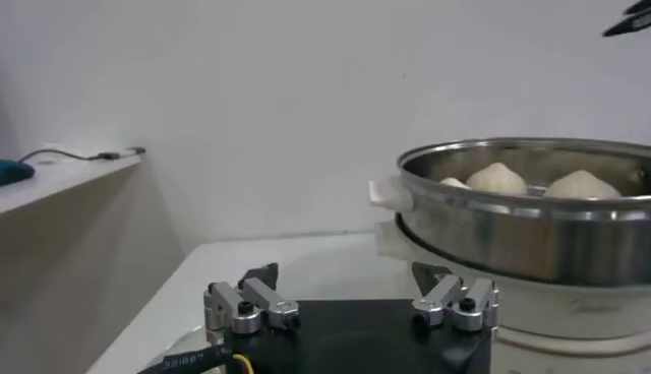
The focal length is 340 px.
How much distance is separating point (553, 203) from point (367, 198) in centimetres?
47.2

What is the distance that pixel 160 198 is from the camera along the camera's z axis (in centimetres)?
71.9

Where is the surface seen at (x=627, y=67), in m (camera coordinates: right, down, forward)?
(0.560, -0.230, 0.622)

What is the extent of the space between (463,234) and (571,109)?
0.535 m

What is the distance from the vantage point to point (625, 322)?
0.273 m

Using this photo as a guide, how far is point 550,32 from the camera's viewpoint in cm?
60.7

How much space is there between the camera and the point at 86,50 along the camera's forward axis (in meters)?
0.634

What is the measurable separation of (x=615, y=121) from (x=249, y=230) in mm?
780

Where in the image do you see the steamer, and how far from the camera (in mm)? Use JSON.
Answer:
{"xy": [529, 229], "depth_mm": 263}

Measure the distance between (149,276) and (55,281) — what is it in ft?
0.735

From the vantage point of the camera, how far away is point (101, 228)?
2.422 ft

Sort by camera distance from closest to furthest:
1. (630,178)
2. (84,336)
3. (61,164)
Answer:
1. (630,178)
2. (61,164)
3. (84,336)

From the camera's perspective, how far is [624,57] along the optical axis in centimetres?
61.6

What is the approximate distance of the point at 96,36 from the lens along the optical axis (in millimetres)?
627

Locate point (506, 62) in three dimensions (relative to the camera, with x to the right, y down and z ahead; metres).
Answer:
(0.335, -0.241, 0.626)

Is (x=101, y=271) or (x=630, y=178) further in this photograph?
(x=101, y=271)

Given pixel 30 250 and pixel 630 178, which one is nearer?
pixel 630 178

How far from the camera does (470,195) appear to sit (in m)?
0.284
